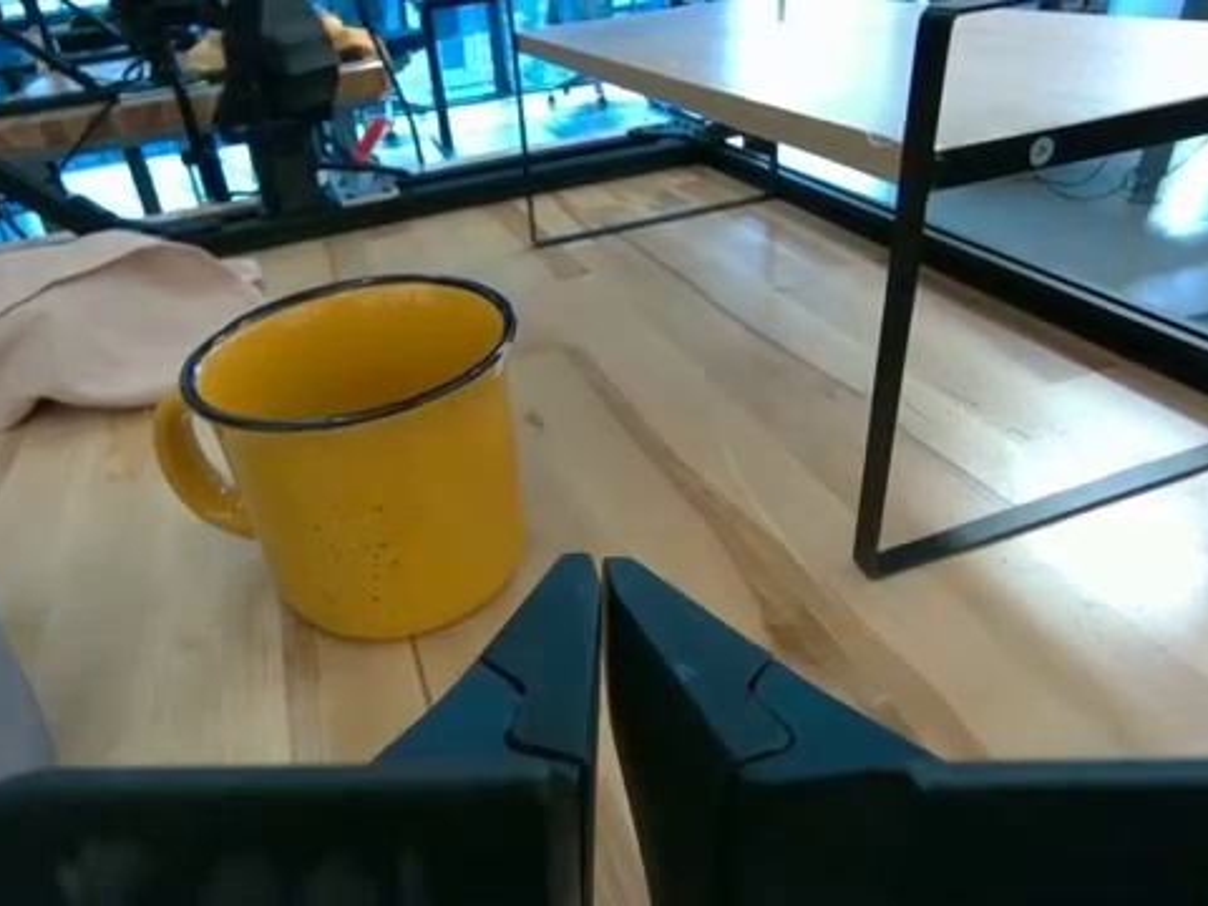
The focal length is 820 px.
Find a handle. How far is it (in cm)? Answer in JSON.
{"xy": [205, 492], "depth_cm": 29.8}
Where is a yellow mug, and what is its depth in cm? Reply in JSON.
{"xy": [346, 386], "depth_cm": 32.4}
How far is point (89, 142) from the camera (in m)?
1.62
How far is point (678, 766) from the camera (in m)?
0.07
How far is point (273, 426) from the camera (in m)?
0.24
